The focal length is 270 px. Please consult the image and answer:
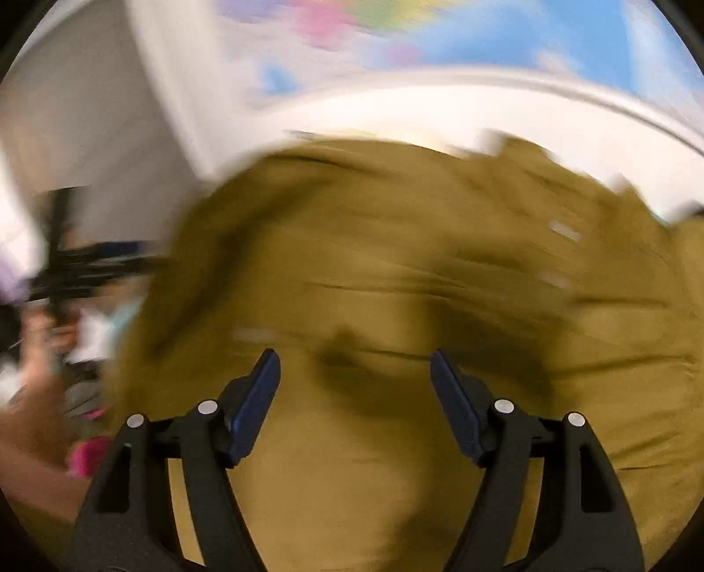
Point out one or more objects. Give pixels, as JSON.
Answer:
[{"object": "jacket", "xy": [418, 273]}]

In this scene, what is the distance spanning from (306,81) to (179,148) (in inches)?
40.67

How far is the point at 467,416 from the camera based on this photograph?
70 millimetres

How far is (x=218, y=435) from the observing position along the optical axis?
6.0 centimetres

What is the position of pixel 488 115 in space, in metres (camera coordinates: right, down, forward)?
(0.155, -0.197, 0.237)

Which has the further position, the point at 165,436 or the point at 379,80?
the point at 379,80

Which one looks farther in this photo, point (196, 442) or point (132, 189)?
point (132, 189)

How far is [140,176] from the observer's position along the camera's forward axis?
0.928 metres

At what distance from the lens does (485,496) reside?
3.9 centimetres

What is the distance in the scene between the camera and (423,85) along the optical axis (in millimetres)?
259

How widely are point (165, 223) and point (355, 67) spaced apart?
1.281 meters

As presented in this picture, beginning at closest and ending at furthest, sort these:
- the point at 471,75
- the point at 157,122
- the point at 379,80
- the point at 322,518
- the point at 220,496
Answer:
the point at 220,496, the point at 322,518, the point at 471,75, the point at 379,80, the point at 157,122

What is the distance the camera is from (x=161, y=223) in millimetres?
1112

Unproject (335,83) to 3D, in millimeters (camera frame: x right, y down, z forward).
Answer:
(-29, -330, 348)

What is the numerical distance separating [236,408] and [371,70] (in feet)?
1.350

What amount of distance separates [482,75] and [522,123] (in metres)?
0.070

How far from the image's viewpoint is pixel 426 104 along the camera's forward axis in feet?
0.909

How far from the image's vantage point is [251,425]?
74mm
